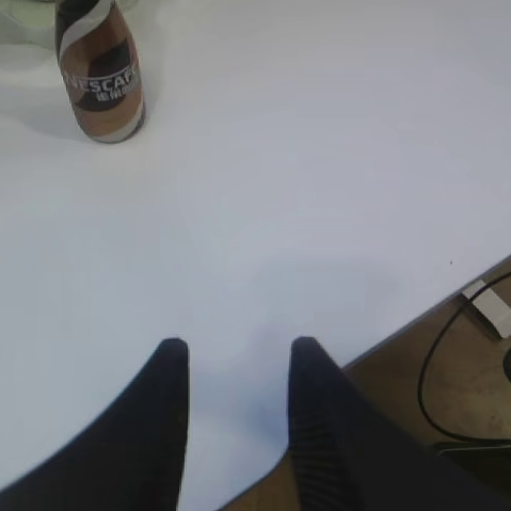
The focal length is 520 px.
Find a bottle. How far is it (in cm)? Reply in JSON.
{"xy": [94, 41], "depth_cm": 36.3}
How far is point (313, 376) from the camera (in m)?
0.098
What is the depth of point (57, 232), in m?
0.392
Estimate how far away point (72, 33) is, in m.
0.360
